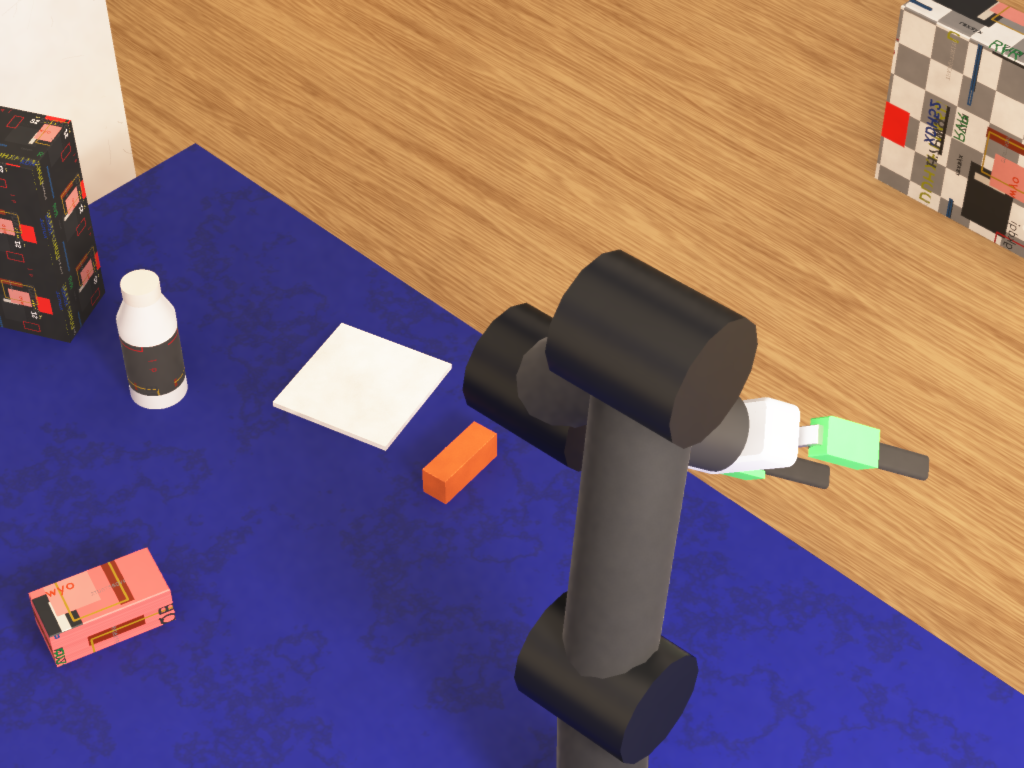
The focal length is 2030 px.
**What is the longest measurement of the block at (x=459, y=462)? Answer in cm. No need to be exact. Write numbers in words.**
seven centimetres

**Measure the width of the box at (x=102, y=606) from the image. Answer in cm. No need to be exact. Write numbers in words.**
six centimetres

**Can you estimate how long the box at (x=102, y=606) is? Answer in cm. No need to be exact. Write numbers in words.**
nine centimetres

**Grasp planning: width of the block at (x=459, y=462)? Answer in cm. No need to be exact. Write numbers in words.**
three centimetres

